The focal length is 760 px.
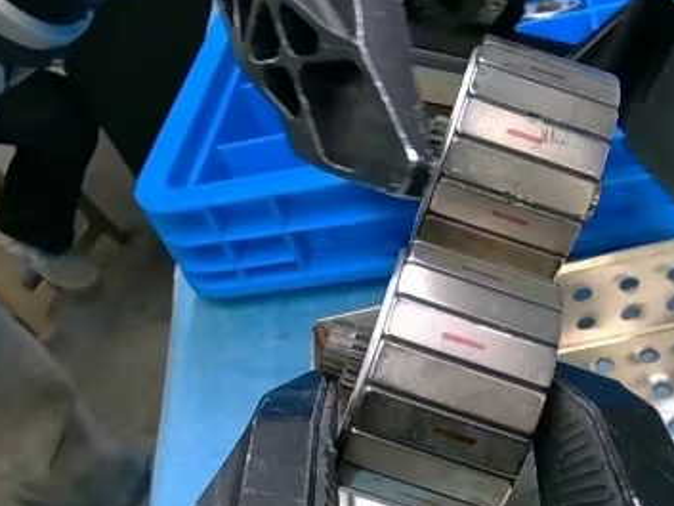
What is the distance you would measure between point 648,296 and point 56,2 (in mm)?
214

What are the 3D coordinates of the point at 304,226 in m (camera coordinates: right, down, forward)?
(-0.012, -0.009, 0.278)

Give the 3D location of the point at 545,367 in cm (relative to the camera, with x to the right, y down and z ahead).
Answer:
(2.5, 1.4, 8.9)

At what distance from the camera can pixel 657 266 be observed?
0.815ft

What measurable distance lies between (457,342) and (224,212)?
0.664 feet

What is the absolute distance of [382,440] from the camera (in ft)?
0.30

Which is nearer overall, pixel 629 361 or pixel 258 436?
pixel 258 436

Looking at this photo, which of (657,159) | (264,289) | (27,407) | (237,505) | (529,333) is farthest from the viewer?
(27,407)

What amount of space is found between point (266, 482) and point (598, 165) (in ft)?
0.21

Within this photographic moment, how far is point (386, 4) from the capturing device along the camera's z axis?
0.11 meters

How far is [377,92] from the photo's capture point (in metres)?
0.10

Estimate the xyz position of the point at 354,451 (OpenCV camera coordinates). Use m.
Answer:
(0.002, 0.025, 0.093)

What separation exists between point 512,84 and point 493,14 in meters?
0.05

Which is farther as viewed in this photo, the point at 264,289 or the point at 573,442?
the point at 264,289

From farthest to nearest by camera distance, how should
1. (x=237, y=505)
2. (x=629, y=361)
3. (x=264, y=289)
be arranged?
(x=264, y=289), (x=629, y=361), (x=237, y=505)

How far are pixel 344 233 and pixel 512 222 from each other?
0.18m

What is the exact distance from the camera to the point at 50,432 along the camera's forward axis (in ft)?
2.65

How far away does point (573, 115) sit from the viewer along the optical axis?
0.11 metres

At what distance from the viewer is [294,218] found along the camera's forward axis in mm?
280

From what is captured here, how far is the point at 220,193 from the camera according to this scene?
0.899ft

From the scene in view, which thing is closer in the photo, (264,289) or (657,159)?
(657,159)

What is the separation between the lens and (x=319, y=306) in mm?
303
